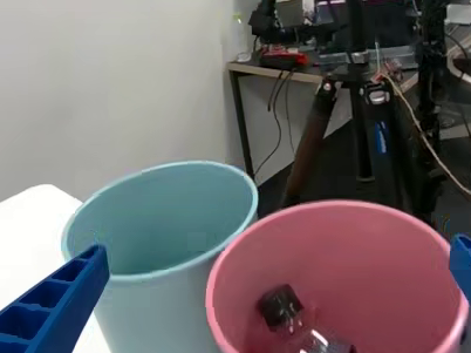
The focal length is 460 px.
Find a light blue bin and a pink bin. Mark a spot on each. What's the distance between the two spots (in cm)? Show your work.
Light blue bin: at (161, 241), depth: about 48.1 cm
Pink bin: at (397, 292), depth: about 36.1 cm
Difference in the image plane: about 21.7 cm
Depth difference = 48.1 - 36.1 = 12.0 cm
Straight-line distance = sqrt(difference in the image plane^2 + depth difference^2) = sqrt(21.7^2 + 12.0^2) = 24.8 cm
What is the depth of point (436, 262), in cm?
31.5
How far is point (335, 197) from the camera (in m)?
2.21
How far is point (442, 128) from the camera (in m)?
2.47
